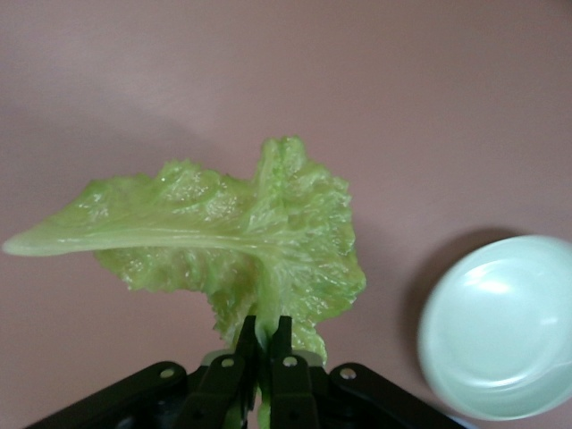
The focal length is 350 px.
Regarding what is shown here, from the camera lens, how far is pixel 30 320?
0.330 meters

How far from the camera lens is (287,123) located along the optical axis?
0.330 meters

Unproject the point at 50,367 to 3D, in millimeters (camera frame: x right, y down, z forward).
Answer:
(-235, 147, 339)

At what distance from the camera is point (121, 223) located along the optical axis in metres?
0.141

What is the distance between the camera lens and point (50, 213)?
0.320m

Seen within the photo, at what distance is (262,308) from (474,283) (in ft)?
0.956

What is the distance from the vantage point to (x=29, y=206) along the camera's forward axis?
318 millimetres

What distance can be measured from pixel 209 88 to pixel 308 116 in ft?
0.315

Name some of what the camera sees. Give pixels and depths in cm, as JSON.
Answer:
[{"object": "lettuce", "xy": [233, 236], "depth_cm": 15.1}, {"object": "mint plate", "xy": [500, 326], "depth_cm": 37.0}]

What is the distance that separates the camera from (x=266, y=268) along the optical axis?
156 millimetres

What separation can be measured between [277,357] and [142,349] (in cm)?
27.4

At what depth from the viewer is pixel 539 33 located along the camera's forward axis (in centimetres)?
34.2

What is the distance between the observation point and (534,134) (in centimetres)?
35.4

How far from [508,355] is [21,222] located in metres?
0.512

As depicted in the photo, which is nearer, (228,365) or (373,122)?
(228,365)

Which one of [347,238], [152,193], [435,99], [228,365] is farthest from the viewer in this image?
[435,99]

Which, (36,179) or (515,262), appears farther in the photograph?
(515,262)

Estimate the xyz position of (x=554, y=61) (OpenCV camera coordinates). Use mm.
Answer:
(268, -158, 347)
